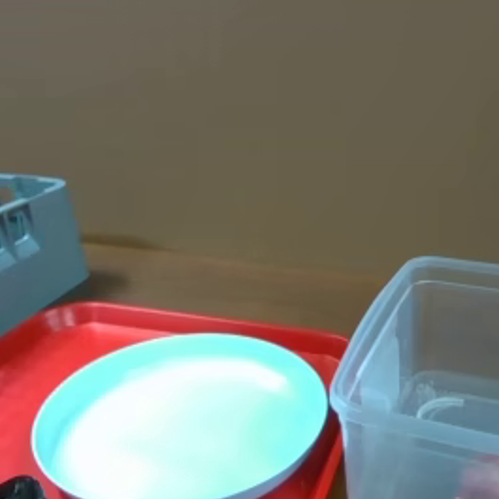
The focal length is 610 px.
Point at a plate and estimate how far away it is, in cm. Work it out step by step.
Location: (181, 424)
Opposite edges: (34, 427), (321, 427)
Size in pixels = 321 - 34 = 287 px
True size: about 17.6 cm
Distance from the camera = focal length * true size / size in pixels = 610 * 17.6 / 287 = 37.4 cm
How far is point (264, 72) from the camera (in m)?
0.587
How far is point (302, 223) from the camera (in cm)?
64.3
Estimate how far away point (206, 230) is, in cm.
68.0
